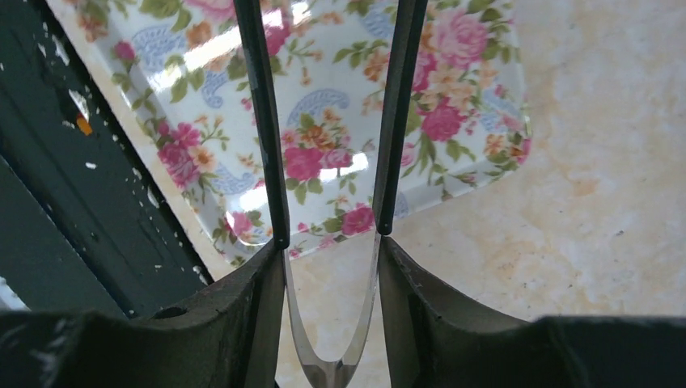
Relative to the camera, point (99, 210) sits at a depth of 0.222 meters.
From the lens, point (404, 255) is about 0.120 meters away.
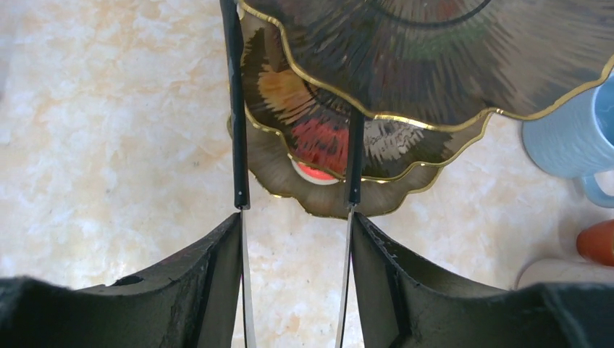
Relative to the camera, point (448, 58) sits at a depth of 0.123 meters.
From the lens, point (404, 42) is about 0.122 meters away.
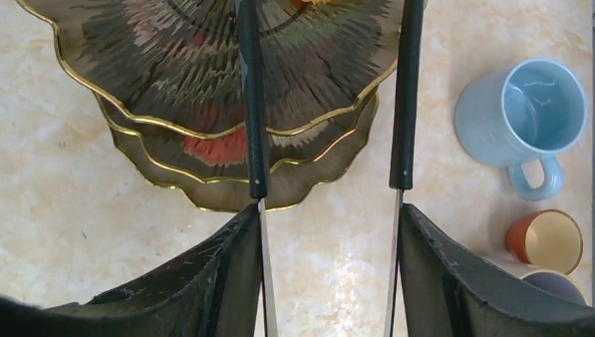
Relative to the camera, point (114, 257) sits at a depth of 0.408 meters.
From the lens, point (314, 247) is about 0.425 meters away.
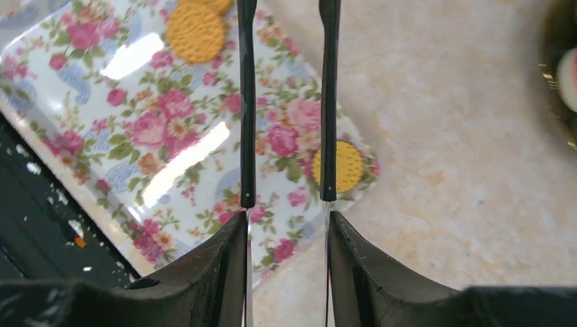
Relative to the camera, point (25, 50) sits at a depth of 0.278 meters.
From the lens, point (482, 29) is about 0.338 meters away.
